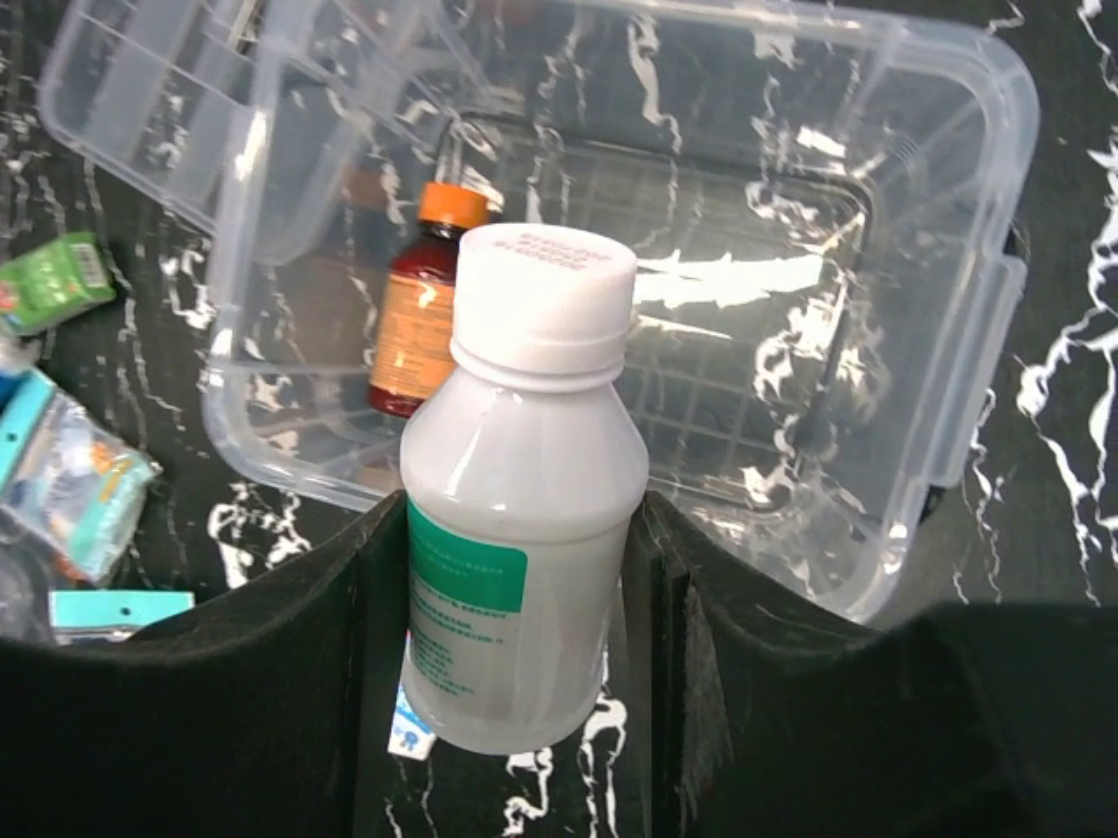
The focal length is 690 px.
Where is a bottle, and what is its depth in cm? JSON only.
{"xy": [521, 458], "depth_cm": 11.5}
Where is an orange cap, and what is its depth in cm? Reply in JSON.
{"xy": [448, 205], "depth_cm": 28.3}
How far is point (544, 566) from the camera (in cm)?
11.9
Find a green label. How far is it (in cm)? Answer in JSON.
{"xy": [479, 575], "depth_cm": 12.0}
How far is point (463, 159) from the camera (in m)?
0.319
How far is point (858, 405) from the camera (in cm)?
29.0
